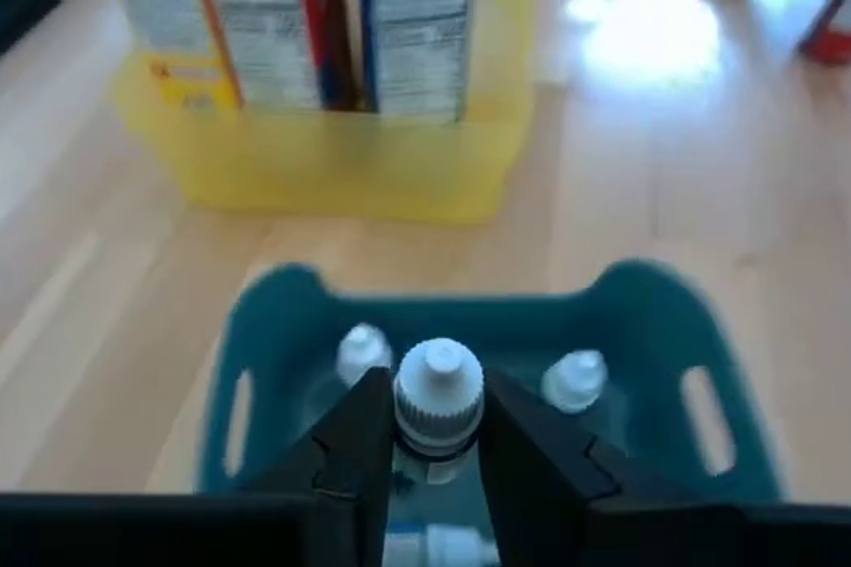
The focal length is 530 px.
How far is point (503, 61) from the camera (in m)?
0.28
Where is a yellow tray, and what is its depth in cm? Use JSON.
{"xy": [353, 164], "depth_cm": 24.5}
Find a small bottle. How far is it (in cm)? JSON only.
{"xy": [440, 370], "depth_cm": 8.3}
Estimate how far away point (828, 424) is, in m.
0.20
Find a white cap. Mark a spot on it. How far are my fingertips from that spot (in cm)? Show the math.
Where the fingertips would meet: pixel (431, 392), depth ≈ 11.0 cm
White cap: pixel (575, 378), depth ≈ 17.0 cm
Forward = object depth - fingertip depth = 17.0 - 11.0 = 6.0 cm
Right of the fingertips ≈ 5.2 cm
Down from the fingertips ≈ 0.6 cm
Distance = sqrt(forward^2 + right^2 + down^2) = sqrt(6.0^2 + 5.2^2 + 0.6^2) = 8.0 cm
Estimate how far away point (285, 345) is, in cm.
18.6
